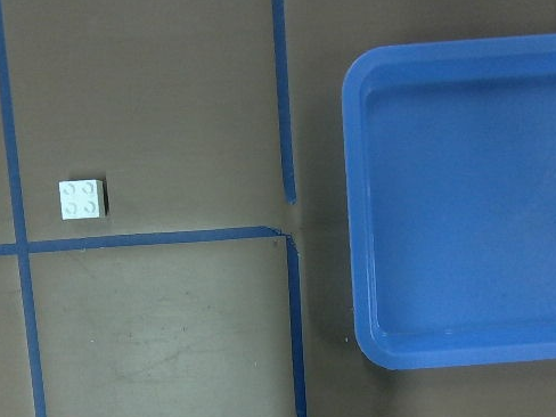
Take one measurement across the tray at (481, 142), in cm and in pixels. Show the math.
Real size ≈ 26.2 cm
Edges: (477, 40), (495, 361)
Apparent size = √((495 - 477)² + (361 - 40)²) = 322 px
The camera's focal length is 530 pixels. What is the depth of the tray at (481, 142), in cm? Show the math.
Depth = focal length × real size / apparent size = 530 × 26.2 / 322 = 43.1 cm
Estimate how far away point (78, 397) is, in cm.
48.8
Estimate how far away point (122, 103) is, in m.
0.46
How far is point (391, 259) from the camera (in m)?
0.47
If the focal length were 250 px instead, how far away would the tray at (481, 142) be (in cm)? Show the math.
Depth = focal length × real size / apparent size = 250 × 26.2 / 322 = 20.3 cm
